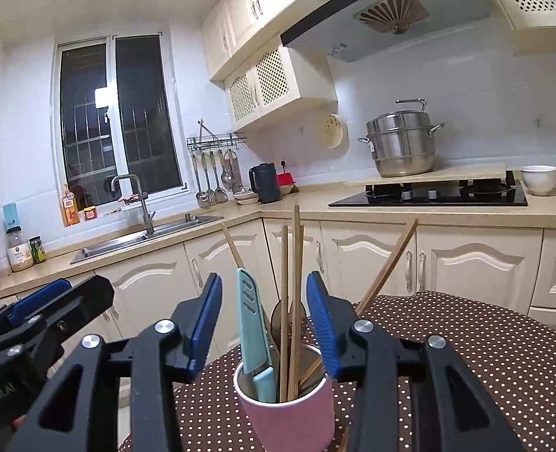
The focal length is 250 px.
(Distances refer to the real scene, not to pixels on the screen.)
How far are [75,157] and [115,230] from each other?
0.575 metres

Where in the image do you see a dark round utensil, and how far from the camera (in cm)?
(278, 318), 21.5 cm

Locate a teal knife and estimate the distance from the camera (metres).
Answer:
(252, 330), 0.210 metres

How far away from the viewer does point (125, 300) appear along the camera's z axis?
0.889m

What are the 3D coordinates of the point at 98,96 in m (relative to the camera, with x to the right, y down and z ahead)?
(-1.223, -0.879, 1.247)

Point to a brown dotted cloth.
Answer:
[472,362]

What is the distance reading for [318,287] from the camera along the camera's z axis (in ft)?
0.366

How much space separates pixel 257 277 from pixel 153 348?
48.68 inches

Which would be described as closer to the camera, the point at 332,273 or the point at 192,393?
the point at 192,393

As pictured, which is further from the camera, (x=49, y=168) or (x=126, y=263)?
(x=49, y=168)

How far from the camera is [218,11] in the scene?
4.211ft

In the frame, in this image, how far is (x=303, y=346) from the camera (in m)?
0.206

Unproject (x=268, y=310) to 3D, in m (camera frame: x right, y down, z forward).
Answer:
(-0.048, 0.463, 1.339)

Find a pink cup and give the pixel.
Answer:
[292, 425]

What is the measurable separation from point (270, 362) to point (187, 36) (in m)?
2.144

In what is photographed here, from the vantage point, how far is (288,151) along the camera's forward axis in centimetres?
181.2

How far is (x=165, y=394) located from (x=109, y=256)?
1.027 m

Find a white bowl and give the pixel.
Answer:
[538,178]

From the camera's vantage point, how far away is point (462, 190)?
0.714m

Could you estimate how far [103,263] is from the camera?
832 millimetres

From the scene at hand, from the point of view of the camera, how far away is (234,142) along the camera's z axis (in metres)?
1.774

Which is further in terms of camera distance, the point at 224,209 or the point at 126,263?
the point at 224,209
